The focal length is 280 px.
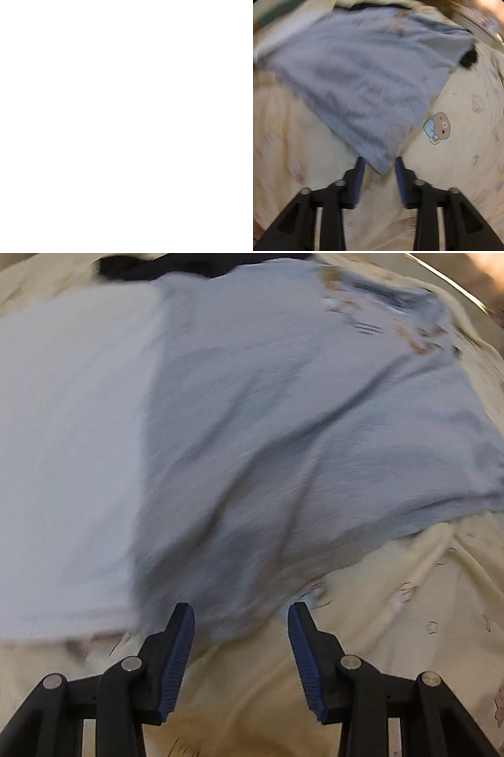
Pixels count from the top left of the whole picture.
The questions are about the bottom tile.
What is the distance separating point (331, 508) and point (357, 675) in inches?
4.72

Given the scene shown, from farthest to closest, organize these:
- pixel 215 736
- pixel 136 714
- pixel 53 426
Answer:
1. pixel 53 426
2. pixel 215 736
3. pixel 136 714

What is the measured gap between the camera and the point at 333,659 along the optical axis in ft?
0.252

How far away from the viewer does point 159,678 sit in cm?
6.7

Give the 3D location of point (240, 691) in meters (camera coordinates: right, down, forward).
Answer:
(-0.005, 0.100, 0.125)

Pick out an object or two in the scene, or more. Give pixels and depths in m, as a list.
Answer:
- blue garment [308, 423]: 0.196 m

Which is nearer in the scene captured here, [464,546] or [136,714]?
[136,714]

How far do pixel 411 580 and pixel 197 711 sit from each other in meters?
0.165

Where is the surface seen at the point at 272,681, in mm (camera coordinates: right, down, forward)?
(12, 95, 128)

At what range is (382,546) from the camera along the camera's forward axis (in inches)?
7.14

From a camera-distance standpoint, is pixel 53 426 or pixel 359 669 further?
pixel 53 426

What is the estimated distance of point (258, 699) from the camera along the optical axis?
12.3 centimetres

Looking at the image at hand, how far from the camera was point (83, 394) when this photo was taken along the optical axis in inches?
6.59

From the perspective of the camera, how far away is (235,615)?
0.456ft

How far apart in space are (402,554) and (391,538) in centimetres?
1.5

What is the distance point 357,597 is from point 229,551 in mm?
87

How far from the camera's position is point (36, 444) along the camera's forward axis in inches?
5.82

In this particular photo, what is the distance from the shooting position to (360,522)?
175mm
